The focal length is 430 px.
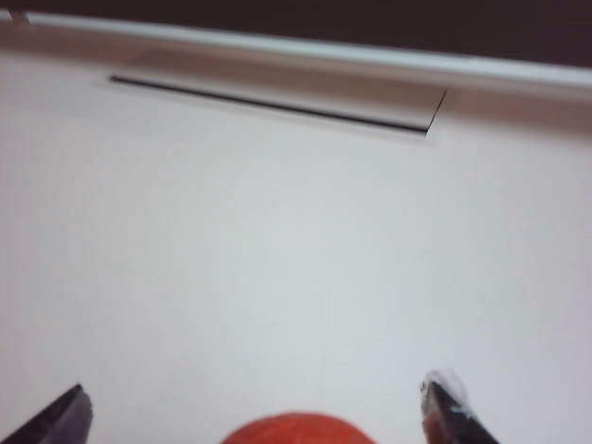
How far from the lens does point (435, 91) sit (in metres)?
0.45

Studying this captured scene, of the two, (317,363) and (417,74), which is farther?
(417,74)

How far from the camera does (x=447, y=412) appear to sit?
3.32 inches

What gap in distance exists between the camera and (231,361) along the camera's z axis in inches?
9.00

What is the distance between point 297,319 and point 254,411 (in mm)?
56

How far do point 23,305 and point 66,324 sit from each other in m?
0.04

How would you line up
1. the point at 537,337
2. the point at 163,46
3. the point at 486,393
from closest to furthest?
the point at 486,393 → the point at 537,337 → the point at 163,46

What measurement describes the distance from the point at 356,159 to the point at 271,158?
0.239 ft

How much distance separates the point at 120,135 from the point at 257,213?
19.2 cm

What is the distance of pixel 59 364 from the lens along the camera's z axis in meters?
0.23

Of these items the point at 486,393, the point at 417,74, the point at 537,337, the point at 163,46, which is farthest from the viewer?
the point at 163,46

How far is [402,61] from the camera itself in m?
0.48

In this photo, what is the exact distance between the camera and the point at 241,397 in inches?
8.38

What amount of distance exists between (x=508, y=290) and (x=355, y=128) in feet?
0.69

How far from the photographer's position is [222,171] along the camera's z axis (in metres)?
0.36

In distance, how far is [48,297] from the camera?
270mm

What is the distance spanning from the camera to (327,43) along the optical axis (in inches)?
19.32

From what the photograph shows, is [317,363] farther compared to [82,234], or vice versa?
[82,234]

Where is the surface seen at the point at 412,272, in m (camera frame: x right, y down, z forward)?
(0.072, 0.032, 0.268)

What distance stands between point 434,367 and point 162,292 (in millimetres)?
163

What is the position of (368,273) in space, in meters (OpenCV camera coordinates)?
(0.045, 0.032, 0.269)

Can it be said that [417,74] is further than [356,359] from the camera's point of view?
Yes

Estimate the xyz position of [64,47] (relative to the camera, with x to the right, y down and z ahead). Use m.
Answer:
(-0.331, -0.249, 0.622)
